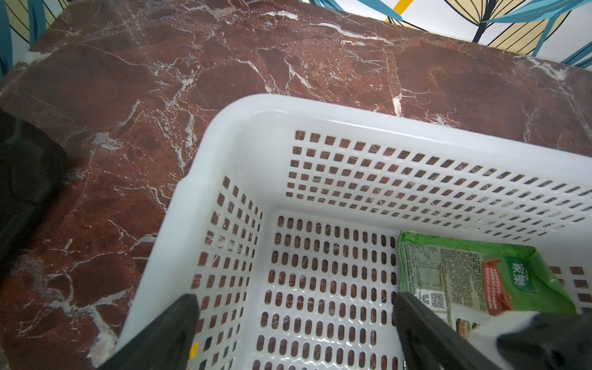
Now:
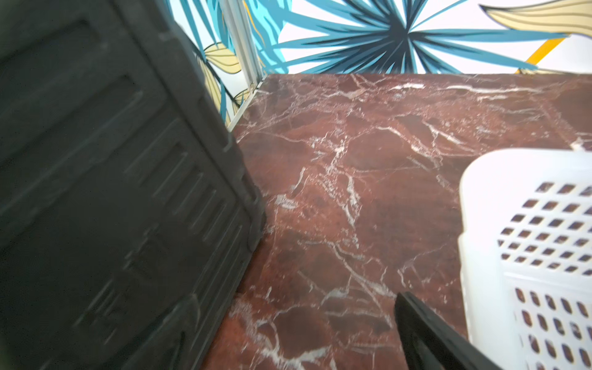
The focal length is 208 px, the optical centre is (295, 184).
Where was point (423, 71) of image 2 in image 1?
[305, 1]
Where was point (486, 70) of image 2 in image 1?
[359, 11]
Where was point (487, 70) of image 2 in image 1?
[360, 12]
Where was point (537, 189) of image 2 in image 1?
[296, 137]
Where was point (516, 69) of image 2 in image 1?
[386, 17]
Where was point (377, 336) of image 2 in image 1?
hidden
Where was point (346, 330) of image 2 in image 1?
hidden
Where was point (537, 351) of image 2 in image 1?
[305, 267]
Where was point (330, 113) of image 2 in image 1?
[186, 33]
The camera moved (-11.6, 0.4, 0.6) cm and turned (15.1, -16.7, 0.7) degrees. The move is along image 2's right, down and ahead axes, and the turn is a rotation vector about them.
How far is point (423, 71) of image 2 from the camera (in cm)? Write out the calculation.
Match in image 1: (305, 1)
Lens distortion: small, but non-square pixels can throw off triangulation
Depth by eye ≈ 39.5 cm
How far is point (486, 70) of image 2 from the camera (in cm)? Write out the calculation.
Match in image 1: (359, 11)
Lens distortion: small, but non-square pixels can throw off triangulation
Depth by eye ≈ 36.5 cm
